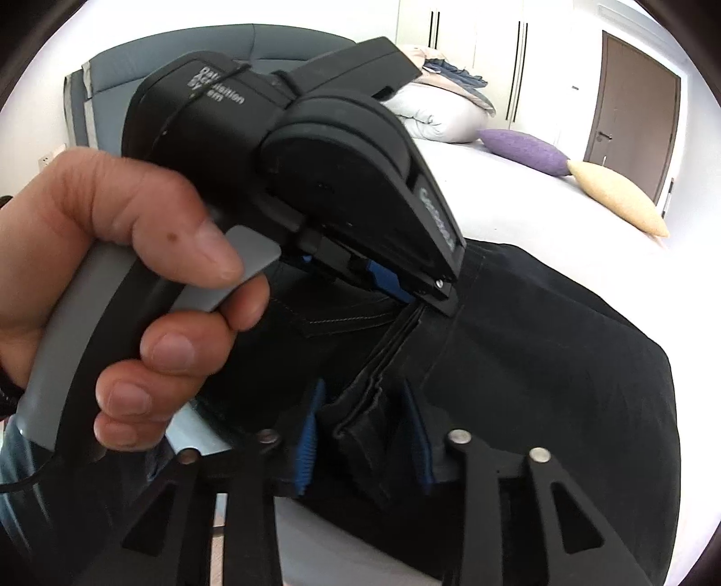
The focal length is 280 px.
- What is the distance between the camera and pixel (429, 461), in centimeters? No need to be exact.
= 7
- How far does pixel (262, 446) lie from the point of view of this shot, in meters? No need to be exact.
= 0.07
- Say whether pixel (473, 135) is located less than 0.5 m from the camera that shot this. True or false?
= False
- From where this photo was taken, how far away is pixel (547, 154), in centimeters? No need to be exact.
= 80
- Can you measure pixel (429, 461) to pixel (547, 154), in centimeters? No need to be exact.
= 123
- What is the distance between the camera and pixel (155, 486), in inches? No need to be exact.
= 2
